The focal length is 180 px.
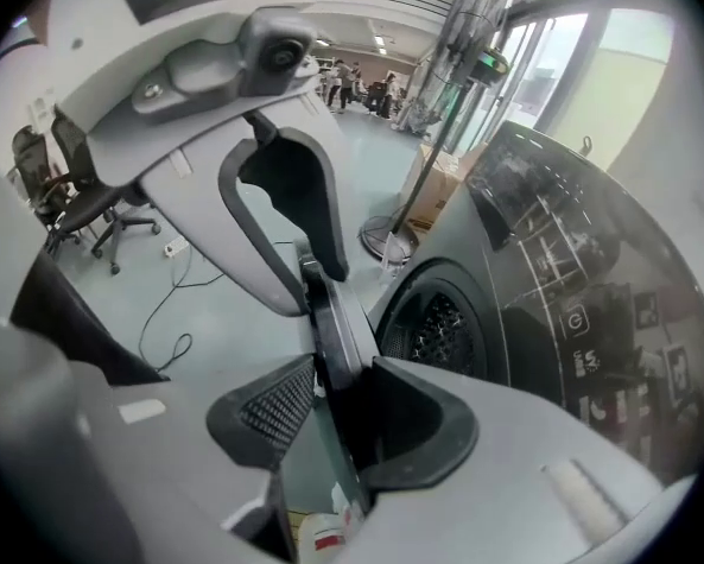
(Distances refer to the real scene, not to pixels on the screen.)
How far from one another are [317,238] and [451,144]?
3.536m

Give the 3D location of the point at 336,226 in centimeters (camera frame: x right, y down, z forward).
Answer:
(-1.0, -3.5, 10.9)

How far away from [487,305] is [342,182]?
0.183 m

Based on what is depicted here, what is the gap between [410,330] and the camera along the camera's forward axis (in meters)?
0.470

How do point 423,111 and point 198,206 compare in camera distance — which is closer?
point 198,206

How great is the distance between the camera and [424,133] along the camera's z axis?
3.035 m

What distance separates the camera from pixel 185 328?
2.135ft

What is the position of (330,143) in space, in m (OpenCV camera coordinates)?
(-0.013, -0.088, 0.094)

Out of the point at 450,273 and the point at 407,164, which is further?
the point at 407,164

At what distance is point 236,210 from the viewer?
71 millimetres

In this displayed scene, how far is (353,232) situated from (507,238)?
0.163 metres

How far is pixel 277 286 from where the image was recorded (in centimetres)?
9.4

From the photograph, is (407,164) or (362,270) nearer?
(362,270)

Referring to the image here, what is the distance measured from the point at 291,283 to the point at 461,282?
0.226 m

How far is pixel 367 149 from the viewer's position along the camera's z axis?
2.047 meters

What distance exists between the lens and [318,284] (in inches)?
4.52

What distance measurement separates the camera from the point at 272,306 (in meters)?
0.098
